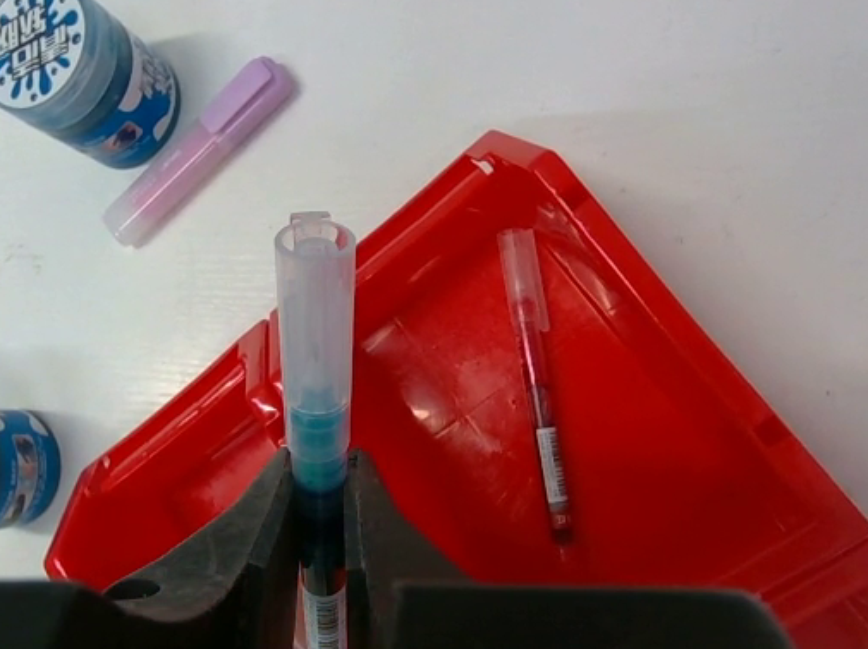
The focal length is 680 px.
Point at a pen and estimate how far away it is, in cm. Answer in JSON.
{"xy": [516, 244], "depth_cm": 27.8}
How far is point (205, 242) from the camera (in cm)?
33.9
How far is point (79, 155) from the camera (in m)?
0.37
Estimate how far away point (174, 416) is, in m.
0.29
